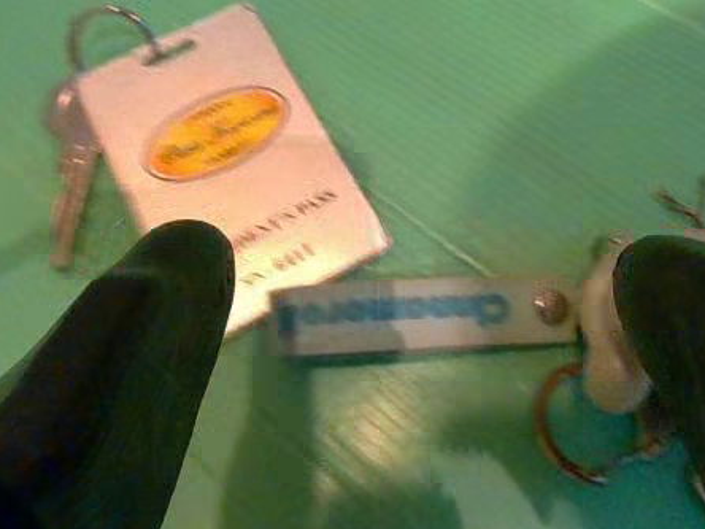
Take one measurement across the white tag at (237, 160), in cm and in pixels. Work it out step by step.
Actual size: about 5.2 cm
Endpoints: (135, 216), (318, 117)
Apparent size = sqrt((318 - 135)^2 + (216 - 117)^2) = 208 px
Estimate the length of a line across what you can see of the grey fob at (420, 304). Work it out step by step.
Actual size: about 1.7 cm
Endpoints: (419, 278), (423, 354)
Apparent size = sqrt((423 - 419)^2 + (354 - 278)^2) = 76 px
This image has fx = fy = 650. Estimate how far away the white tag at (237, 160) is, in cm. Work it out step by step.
Distance = focal length * actual size / apparent size = 650 * 5.2 / 208 = 16.2 cm
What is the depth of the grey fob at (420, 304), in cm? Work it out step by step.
Distance = focal length * actual size / apparent size = 650 * 1.7 / 76 = 14.5 cm
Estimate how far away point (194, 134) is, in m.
0.169
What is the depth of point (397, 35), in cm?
18.1
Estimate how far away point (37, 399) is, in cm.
6.0
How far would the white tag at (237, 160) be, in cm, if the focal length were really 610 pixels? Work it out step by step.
Distance = focal length * actual size / apparent size = 610 * 5.2 / 208 = 15.2 cm
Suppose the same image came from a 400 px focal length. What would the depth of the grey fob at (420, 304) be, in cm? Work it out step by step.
Distance = focal length * actual size / apparent size = 400 * 1.7 / 76 = 8.9 cm
